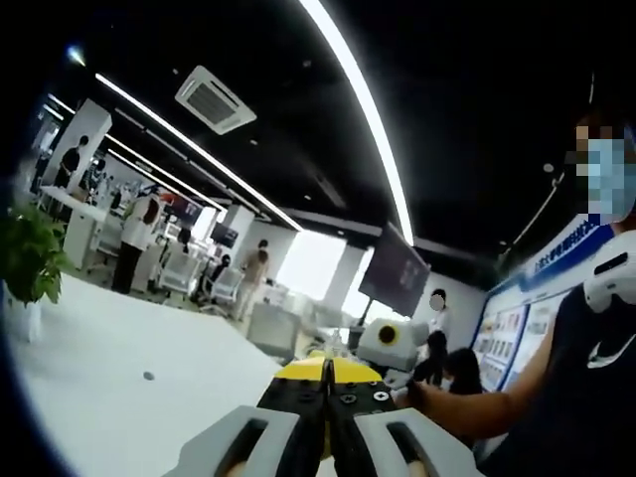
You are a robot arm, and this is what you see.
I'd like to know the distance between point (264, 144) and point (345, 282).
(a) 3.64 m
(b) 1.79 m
(a)
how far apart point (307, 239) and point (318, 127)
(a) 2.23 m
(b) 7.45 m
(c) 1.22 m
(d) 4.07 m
(d)
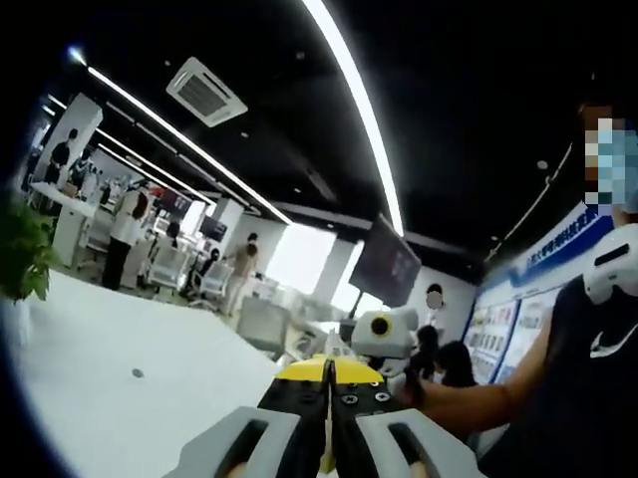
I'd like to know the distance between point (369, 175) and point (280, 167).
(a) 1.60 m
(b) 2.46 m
(a)
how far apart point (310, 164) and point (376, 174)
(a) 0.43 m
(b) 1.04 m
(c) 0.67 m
(b)
